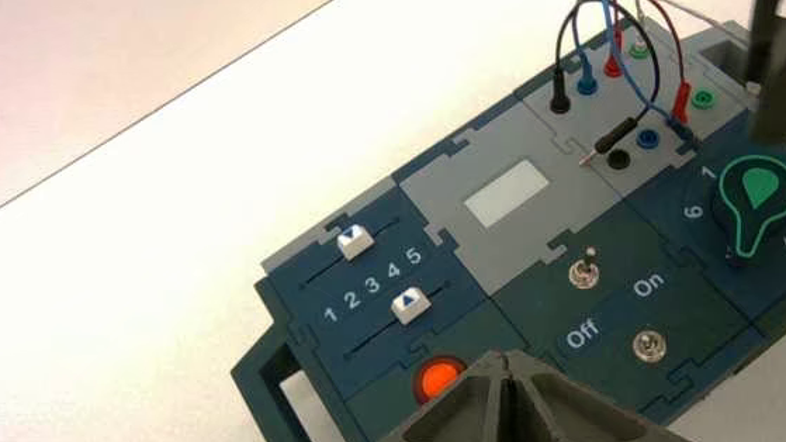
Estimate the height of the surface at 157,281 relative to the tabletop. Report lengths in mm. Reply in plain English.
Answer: Its height is 0 millimetres.
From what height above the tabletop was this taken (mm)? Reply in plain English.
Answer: It's 412 millimetres up.
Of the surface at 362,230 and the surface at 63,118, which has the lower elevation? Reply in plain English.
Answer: It's the surface at 63,118.
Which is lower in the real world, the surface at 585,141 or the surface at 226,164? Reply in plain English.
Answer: It's the surface at 226,164.
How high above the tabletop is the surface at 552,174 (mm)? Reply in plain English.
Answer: Its height is 88 millimetres.
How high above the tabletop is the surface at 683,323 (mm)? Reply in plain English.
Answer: Its height is 88 millimetres.
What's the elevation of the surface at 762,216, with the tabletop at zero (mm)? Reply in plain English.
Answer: It's 108 millimetres up.
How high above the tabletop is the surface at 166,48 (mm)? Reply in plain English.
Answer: It's 45 millimetres up.
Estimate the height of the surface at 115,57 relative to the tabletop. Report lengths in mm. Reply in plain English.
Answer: Its height is 63 millimetres.
